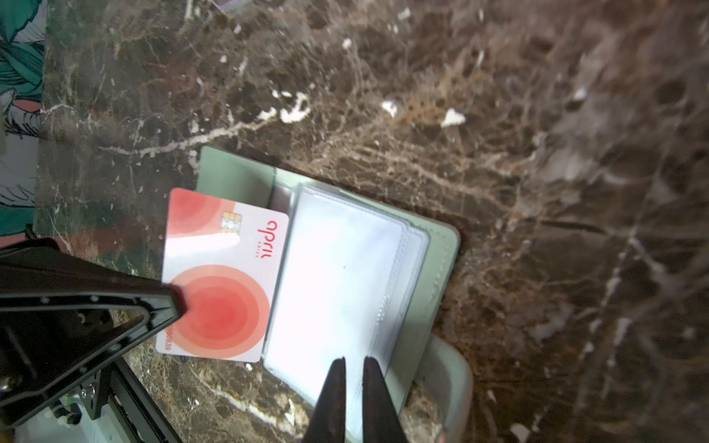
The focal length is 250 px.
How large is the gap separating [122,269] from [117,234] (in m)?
0.04

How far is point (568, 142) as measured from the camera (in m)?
0.08

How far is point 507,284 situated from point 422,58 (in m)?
0.09

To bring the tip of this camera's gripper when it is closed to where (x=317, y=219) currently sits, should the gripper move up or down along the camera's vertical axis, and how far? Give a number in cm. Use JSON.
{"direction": "up", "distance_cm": 5.5}

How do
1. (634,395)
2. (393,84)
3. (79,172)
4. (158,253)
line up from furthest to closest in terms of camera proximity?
(79,172), (158,253), (393,84), (634,395)

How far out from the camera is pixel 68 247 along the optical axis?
33.8 cm

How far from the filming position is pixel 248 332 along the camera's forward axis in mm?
137

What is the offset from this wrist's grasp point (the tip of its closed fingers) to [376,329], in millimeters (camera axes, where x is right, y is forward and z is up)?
(12, 13, 10)

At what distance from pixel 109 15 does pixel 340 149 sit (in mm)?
334

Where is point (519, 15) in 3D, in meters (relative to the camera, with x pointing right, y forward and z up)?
(0.059, 0.088, 0.071)

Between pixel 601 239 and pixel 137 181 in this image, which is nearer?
pixel 601 239

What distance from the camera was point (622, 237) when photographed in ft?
0.25

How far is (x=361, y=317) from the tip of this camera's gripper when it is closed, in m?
0.02

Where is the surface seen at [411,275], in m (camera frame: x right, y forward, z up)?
(0.024, 0.099, -0.017)

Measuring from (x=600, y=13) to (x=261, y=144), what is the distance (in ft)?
0.50

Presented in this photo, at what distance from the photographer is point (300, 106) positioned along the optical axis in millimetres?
138

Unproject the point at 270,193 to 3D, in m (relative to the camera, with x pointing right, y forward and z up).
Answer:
(-0.046, 0.140, 0.019)

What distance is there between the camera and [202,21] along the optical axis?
0.18 metres

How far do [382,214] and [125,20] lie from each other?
1.082 feet

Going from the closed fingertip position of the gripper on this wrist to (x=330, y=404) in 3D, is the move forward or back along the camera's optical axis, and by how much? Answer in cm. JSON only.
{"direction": "back", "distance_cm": 2.5}

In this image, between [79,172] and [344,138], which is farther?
[79,172]

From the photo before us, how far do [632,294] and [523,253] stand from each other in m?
0.03

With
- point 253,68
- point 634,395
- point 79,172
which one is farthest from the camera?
point 79,172

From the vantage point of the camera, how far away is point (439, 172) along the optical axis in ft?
0.33

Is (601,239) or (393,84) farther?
(393,84)

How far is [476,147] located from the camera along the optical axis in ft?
0.31

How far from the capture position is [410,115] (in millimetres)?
107
